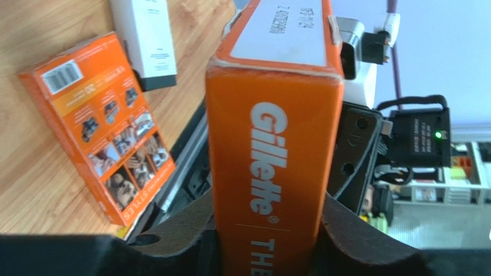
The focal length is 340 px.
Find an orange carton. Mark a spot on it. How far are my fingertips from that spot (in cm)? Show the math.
Where the fingertips would meet: pixel (266, 174), depth ≈ 14.9 cm
Orange carton: pixel (82, 87), depth ≈ 30.2 cm
Forward = object depth - fingertip depth = 30.2 - 14.9 = 15.3 cm
Right of the fingertips ≈ -16.7 cm
Down from the fingertips ≈ -5.9 cm
Distance = √(forward² + right² + down²) = √(15.3² + (-16.7)² + (-5.9)²) = 23.4 cm
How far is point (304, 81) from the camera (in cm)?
6.3
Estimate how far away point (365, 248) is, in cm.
7.0
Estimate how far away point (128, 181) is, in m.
0.35
